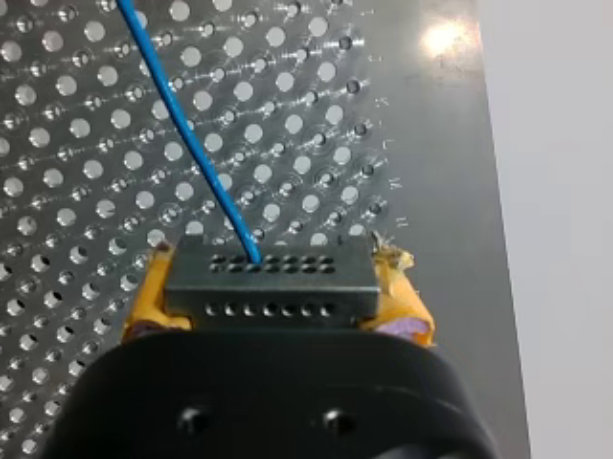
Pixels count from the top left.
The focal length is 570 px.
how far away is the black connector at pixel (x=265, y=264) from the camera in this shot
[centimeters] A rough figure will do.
12 centimeters.
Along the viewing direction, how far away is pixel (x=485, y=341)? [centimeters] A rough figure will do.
31 centimeters.
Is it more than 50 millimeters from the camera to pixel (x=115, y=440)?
Yep.
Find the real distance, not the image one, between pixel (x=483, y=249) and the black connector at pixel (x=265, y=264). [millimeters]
203 millimeters.
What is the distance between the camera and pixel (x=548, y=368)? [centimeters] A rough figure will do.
33 centimeters.
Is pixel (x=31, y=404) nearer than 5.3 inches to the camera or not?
Nope.
